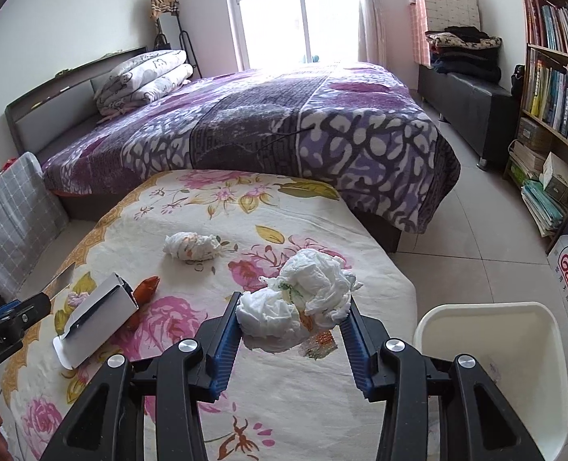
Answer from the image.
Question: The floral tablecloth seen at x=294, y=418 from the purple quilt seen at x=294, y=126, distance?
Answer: Straight line: 47.6cm.

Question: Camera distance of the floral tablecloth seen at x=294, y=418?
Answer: Somewhere near 17.1cm.

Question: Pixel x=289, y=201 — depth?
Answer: Approximately 39.9cm.

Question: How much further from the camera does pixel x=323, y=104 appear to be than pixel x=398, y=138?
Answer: It's 9.8cm deeper.

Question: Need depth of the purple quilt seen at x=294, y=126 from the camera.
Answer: The depth is 46.9cm.

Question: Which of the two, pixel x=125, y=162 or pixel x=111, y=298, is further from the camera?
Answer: That's pixel x=125, y=162.

